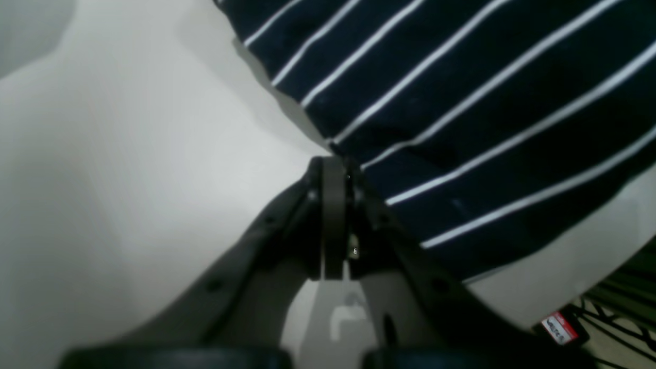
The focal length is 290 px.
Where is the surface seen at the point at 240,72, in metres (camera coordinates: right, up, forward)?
(-0.056, 0.071, 0.185)

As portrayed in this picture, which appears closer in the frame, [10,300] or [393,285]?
[393,285]

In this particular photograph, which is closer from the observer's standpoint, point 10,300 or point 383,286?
point 383,286

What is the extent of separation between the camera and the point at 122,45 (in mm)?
205

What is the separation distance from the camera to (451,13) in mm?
150

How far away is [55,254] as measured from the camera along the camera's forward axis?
0.212 meters

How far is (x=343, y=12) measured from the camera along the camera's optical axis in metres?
0.160

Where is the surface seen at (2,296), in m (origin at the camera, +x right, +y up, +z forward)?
(-0.256, -0.089, 0.223)

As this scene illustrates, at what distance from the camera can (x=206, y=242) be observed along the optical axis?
18.6cm

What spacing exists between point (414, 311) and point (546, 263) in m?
0.134

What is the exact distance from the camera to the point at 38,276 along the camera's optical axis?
215mm

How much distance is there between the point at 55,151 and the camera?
215 millimetres

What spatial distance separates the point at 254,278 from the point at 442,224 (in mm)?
115

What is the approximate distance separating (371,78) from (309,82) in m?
0.035

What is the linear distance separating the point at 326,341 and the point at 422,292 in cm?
13.5

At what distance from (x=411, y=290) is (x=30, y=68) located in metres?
0.318

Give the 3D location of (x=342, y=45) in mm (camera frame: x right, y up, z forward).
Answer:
(8, 77, 160)

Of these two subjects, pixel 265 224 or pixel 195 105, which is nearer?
pixel 265 224

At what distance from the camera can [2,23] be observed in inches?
9.13

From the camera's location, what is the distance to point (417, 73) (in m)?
0.152

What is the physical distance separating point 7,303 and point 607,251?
0.407m
